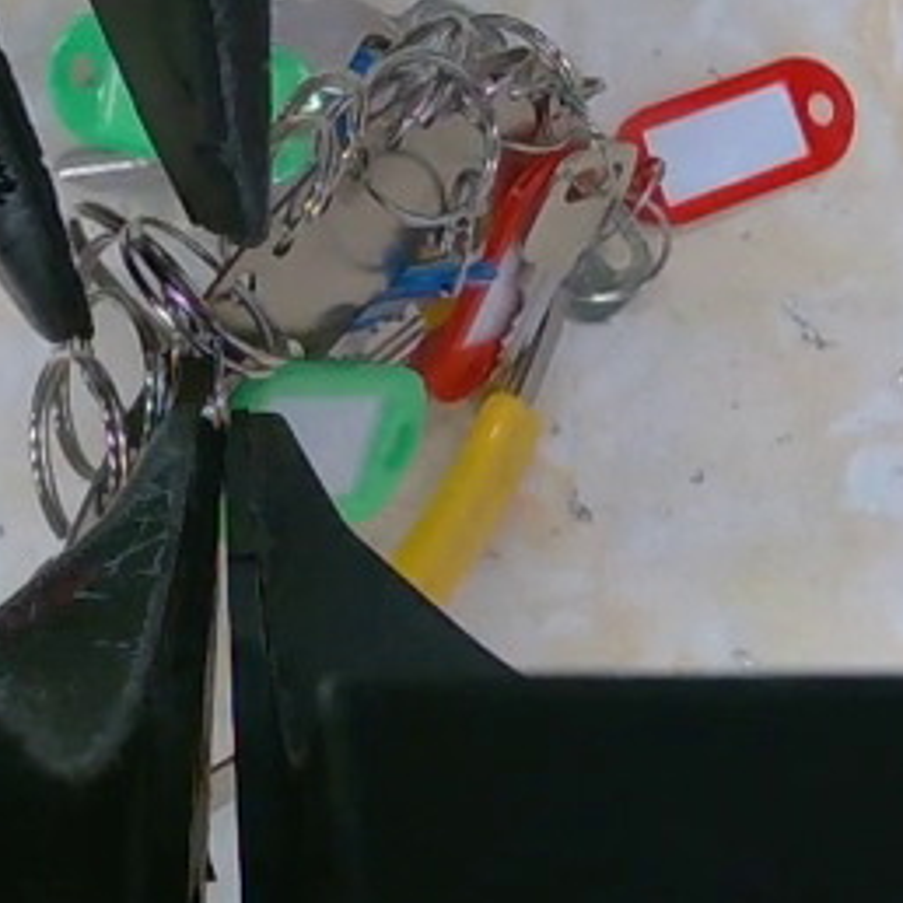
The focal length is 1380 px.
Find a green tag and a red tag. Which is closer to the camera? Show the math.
Green tag: at (351, 414), depth ≈ 17.1 cm
Red tag: at (754, 134), depth ≈ 24.8 cm
Depths: 17.1 < 24.8
Closer to the camera: green tag
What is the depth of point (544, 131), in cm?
22.4
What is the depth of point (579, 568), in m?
0.241
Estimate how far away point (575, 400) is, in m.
0.242
